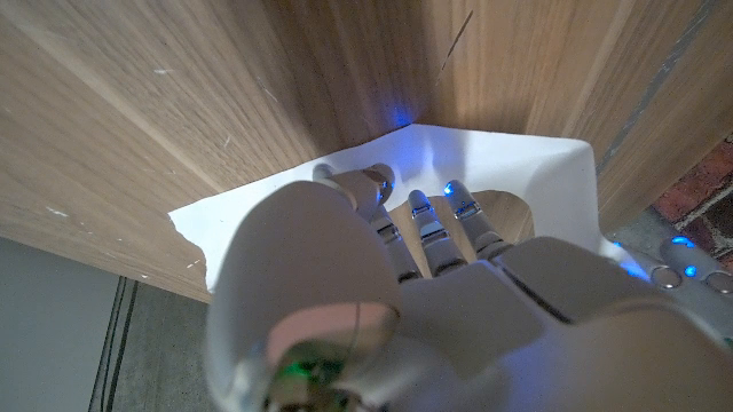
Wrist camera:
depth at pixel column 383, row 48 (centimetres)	12.1
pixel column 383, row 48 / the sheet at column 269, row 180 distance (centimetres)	9.2
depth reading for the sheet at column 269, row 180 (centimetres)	15.7
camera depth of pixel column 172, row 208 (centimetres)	15.2
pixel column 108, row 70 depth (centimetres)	9.9
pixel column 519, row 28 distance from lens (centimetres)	13.3
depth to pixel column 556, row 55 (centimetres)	14.9
